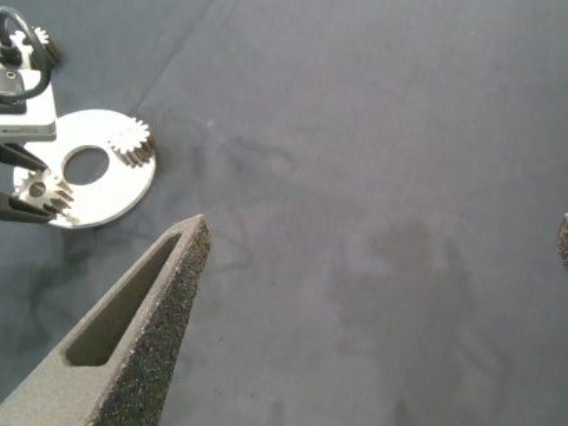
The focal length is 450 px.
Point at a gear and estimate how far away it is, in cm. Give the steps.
Location: (133, 145)
Endpoints: (120, 159), (149, 131)
Apparent span = √((149 − 120)² + (159 − 131)²) = 40 px
True span ≈ 4.0 cm
Distance = focal length × true span / apparent span = 450 × 4.0 / 40 = 45.0 cm
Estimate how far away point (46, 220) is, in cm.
38.6
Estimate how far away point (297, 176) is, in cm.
47.5
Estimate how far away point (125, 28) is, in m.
0.544
